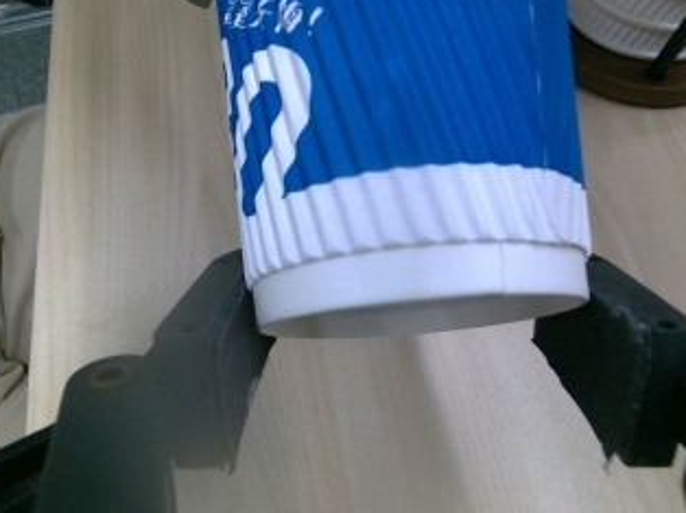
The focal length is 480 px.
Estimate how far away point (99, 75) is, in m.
0.229
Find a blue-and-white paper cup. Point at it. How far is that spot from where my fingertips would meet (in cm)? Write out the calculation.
Where the fingertips would meet: at (399, 278), depth ≈ 11.2 cm
Blue-and-white paper cup: at (416, 234), depth ≈ 6.1 cm
Ahead = object depth − fingertip depth = 6.1 − 11.2 = -5.1 cm
Right of the fingertips ≈ -0.2 cm
Down from the fingertips ≈ -0.9 cm
Distance = √(ahead² + right² + down²) = √((-5.1)² + (-0.2)² + (-0.9)²) = 5.2 cm
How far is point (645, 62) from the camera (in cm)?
20.2
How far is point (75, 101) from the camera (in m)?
0.223
